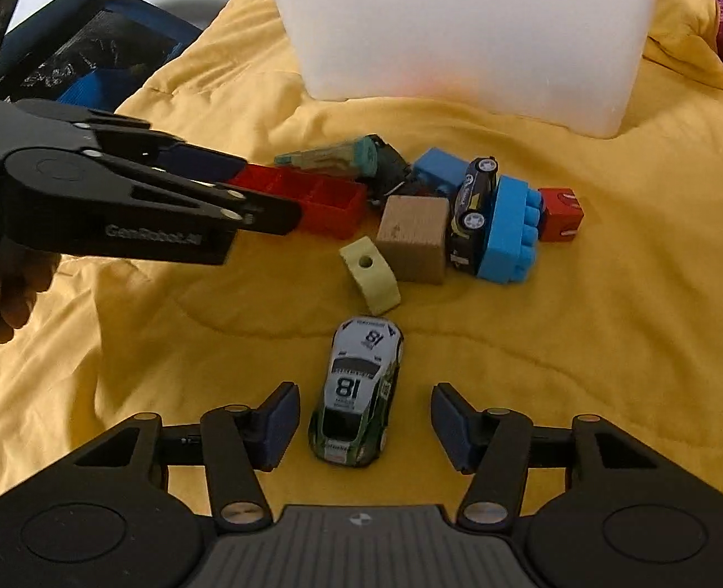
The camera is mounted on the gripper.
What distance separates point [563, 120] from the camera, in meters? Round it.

0.24

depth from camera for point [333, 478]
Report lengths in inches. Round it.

6

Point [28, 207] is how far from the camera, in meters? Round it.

0.08

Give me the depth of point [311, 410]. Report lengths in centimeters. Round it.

17

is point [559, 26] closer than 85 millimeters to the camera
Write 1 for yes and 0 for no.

0

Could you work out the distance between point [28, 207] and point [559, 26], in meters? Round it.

0.26

